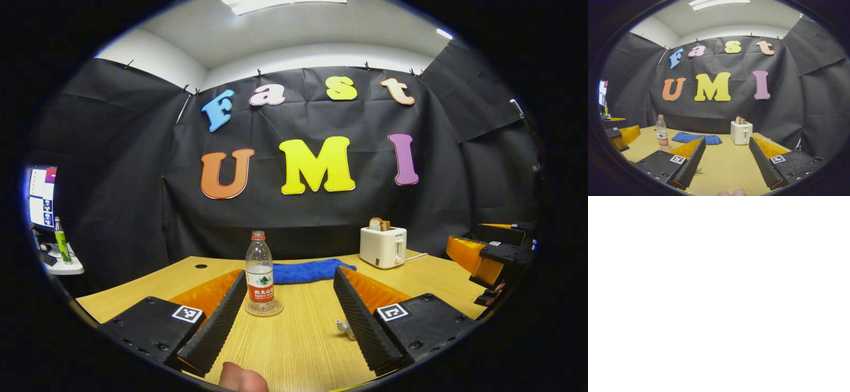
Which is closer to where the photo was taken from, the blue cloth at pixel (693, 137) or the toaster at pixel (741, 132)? toaster
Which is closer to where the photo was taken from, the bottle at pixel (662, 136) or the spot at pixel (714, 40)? bottle at pixel (662, 136)
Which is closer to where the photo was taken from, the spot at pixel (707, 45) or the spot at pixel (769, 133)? spot at pixel (769, 133)
